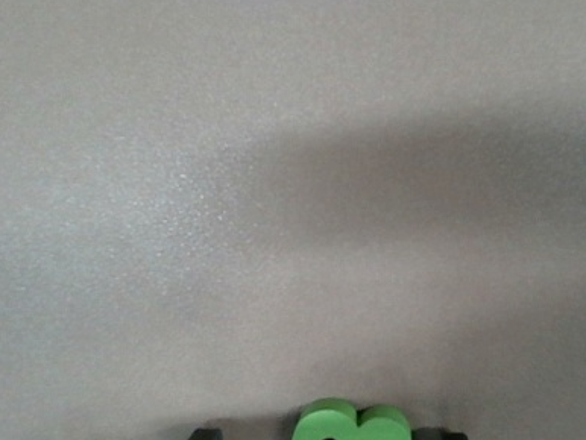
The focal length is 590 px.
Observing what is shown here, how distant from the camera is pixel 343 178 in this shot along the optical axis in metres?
0.151

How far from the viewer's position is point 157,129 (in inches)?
6.18

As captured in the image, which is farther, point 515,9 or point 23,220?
point 23,220

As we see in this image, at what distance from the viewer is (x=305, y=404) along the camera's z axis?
0.156 m

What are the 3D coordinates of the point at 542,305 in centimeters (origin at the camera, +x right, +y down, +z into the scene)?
(6.5, 2.2, 14.5)

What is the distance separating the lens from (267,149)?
6.03 inches

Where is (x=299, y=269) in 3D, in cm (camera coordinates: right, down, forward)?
(0.2, 1.3, 15.4)

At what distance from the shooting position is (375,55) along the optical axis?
0.148 m

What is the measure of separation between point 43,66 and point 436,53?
0.327 ft

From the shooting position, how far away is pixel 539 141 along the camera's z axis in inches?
5.64

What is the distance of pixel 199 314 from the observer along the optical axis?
158mm

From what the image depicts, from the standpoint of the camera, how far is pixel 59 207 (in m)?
0.162

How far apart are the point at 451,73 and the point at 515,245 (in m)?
0.046

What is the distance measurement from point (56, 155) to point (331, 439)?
10.3cm

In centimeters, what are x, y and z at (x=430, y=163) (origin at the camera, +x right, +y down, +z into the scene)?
(3.5, -1.4, 14.7)

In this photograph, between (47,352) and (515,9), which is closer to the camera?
(515,9)

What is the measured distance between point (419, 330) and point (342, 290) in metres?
0.023

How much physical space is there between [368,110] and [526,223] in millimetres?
50

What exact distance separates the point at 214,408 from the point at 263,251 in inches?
1.77

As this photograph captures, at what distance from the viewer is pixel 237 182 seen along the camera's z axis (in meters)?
0.155
